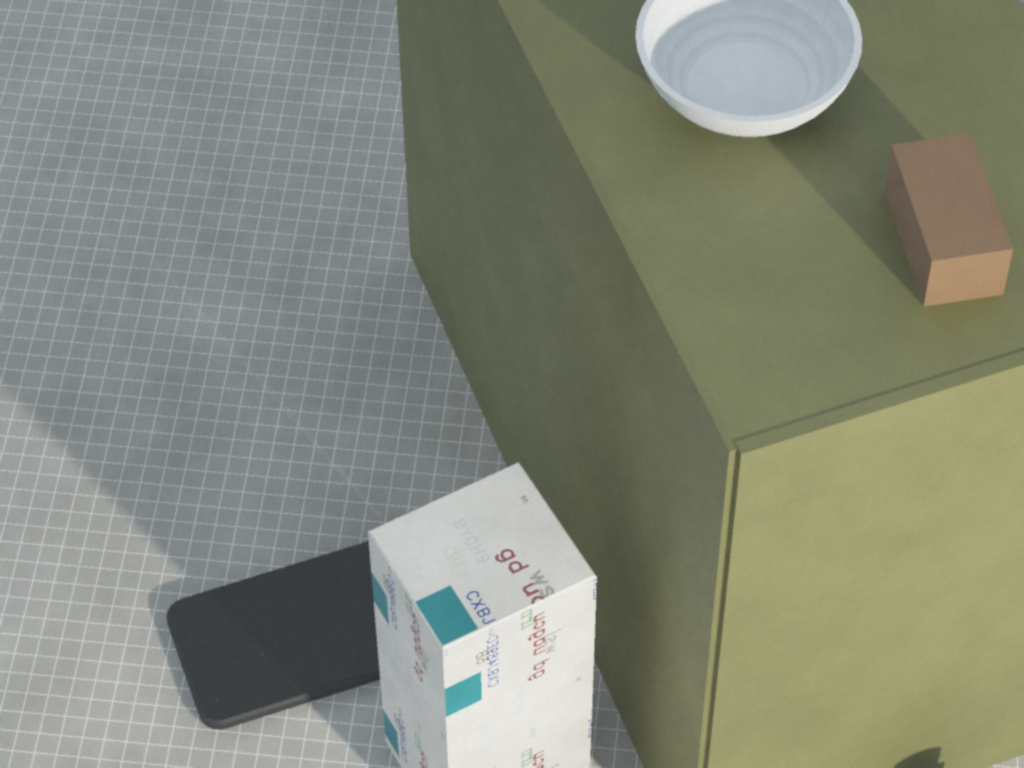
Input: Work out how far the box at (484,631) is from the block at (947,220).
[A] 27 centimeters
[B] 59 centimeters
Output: [A] 27 centimeters
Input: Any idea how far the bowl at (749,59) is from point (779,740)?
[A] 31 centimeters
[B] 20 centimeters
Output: [A] 31 centimeters
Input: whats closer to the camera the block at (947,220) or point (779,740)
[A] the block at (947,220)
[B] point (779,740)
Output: [A] the block at (947,220)
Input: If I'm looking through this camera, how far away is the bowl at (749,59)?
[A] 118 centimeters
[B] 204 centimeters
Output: [A] 118 centimeters
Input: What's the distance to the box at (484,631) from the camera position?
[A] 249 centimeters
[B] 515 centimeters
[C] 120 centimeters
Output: [C] 120 centimeters
